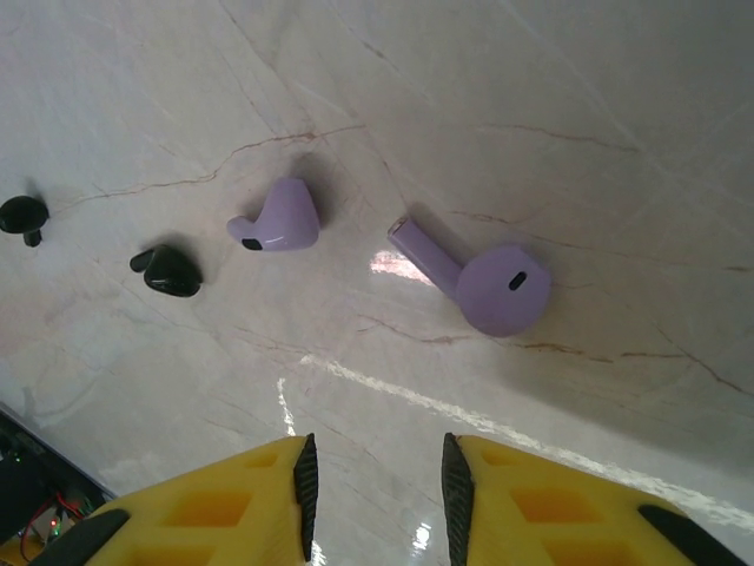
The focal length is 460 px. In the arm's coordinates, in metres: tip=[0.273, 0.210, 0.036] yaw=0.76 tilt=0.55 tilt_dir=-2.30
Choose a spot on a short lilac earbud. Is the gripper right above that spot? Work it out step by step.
Short lilac earbud: at (279, 217)
Going straight down, the gripper lands at: (435, 382)
Error right in the image ≈ -0.033 m
Error up in the image ≈ 0.041 m
Image right, in the arm's axes = (cos(yaw), sin(yaw)) = (cos(0.76), sin(0.76)) = (0.725, 0.689)
Image up, in the arm's axes = (-sin(yaw), cos(yaw)) = (-0.689, 0.725)
Move = error right × image right + error up × image up = -0.033 × (0.725, 0.689) + 0.041 × (-0.689, 0.725) = (-0.052, 0.007) m
Target = tip + move = (0.273, 0.210) + (-0.052, 0.007) = (0.221, 0.217) m
Distance to move = √((-0.052)² + 0.007²) = 0.052 m
Lined up (within 0.02 m)? 0.052 ≥ 0.02, so no
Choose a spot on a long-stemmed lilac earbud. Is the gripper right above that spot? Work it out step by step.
Long-stemmed lilac earbud: at (477, 277)
Going straight down, the gripper lands at: (435, 382)
Error right in the image ≈ 0.009 m
Error up in the image ≈ 0.034 m
Image right, in the arm's axes = (cos(yaw), sin(yaw)) = (cos(0.76), sin(0.76)) = (0.725, 0.689)
Image up, in the arm's axes = (-sin(yaw), cos(yaw)) = (-0.689, 0.725)
Move = error right × image right + error up × image up = 0.009 × (0.725, 0.689) + 0.034 × (-0.689, 0.725) = (-0.017, 0.031) m
Target = tip + move = (0.273, 0.210) + (-0.017, 0.031) = (0.256, 0.241) m
Distance to move = √((-0.017)² + 0.031²) = 0.035 m
Lined up (within 0.02 m)? 0.035 ≥ 0.02, so no
